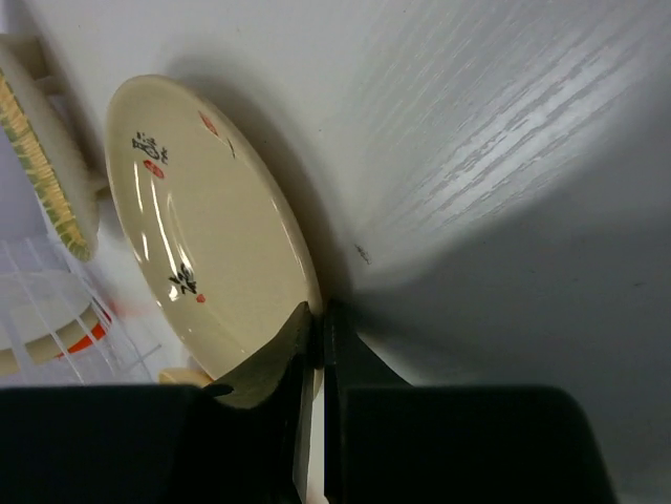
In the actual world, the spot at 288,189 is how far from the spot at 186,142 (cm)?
About 5.8cm.
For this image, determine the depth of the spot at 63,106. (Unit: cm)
Close to 28.4cm.
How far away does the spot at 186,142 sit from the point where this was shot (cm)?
Looks like 16.6cm.
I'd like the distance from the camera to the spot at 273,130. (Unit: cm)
The depth is 13.0cm.
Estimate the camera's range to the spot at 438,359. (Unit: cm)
Close to 12.0cm.
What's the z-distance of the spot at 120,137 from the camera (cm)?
I'd estimate 19.0cm.
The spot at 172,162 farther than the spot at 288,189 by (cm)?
By about 4.7cm.
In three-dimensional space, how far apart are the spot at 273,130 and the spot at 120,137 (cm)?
~10.2cm
